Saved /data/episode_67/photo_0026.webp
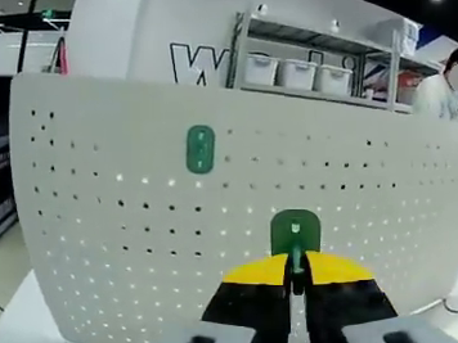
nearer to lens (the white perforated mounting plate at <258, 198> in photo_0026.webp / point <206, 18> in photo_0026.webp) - the white perforated mounting plate at <258, 198> in photo_0026.webp
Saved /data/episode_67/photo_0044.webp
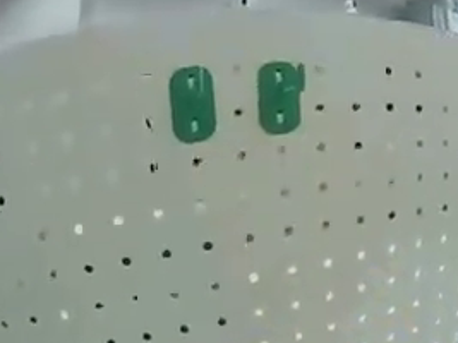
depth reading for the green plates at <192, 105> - 20.9 cm
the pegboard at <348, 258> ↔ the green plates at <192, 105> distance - 14.3 cm
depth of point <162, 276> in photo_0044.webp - 21.5 cm
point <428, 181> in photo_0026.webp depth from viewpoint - 30.0 cm
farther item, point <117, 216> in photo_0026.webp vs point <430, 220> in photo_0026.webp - point <430, 220> in photo_0026.webp
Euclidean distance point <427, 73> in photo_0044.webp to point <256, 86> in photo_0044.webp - 12.7 cm
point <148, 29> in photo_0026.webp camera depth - 232.4 cm
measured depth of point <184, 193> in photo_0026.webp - 25.8 cm
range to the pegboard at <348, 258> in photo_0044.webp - 23.2 cm
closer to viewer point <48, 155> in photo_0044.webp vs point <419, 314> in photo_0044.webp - point <48, 155> in photo_0044.webp
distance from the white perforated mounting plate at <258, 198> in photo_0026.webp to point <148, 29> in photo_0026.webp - 261.5 cm
